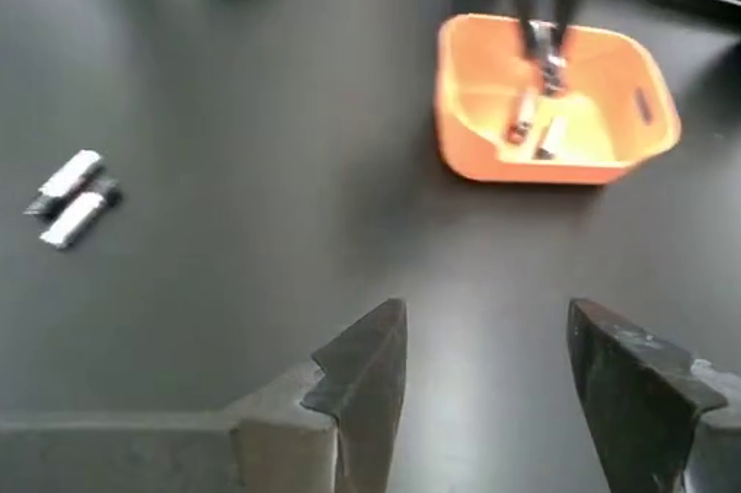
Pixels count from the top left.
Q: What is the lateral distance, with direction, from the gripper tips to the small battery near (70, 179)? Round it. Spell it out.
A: left by twenty-one centimetres
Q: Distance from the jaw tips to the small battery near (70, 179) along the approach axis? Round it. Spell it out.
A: sixteen centimetres
